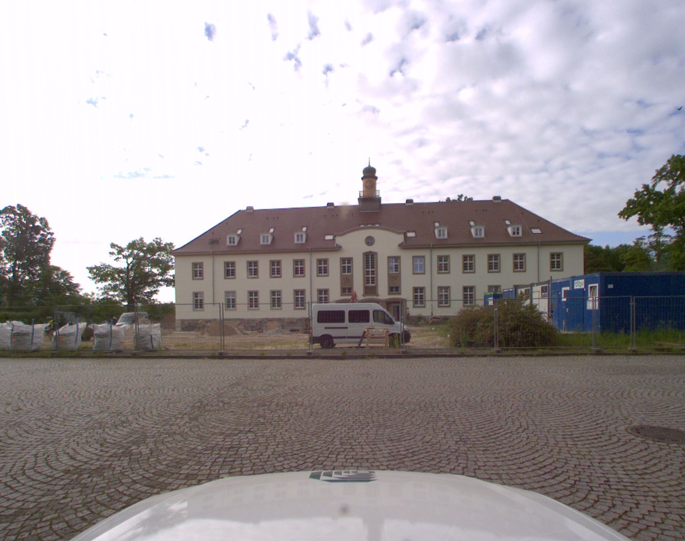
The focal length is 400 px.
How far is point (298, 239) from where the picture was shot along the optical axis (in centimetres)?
5192

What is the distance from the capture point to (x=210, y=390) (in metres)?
7.88

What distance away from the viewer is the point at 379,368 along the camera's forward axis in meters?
11.0

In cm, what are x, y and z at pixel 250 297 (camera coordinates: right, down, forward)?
(-1176, 339, 5063)

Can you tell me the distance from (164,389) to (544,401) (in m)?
7.35

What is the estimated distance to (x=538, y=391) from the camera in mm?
7435

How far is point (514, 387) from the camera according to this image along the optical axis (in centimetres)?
779

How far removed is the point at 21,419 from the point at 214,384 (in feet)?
11.2

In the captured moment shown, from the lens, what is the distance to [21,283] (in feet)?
227

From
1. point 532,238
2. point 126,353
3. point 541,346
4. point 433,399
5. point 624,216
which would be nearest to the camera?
point 433,399

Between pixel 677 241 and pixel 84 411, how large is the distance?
73.6 m

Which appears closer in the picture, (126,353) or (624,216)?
(126,353)

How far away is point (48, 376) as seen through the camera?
1047cm

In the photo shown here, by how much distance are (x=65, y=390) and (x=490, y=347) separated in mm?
13243

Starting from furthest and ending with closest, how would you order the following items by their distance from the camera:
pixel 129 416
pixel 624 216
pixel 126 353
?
pixel 624 216
pixel 126 353
pixel 129 416

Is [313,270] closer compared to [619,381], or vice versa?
[619,381]

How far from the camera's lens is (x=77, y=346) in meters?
17.1

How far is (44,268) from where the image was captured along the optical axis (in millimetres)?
70827

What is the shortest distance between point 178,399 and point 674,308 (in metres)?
20.0

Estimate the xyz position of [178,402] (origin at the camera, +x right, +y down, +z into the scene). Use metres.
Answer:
(-2.88, 2.28, 6.78)

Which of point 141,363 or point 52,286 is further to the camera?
point 52,286

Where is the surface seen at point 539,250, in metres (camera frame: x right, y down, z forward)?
(23.08, -2.14, 48.31)

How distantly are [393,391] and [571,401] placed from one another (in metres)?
3.07
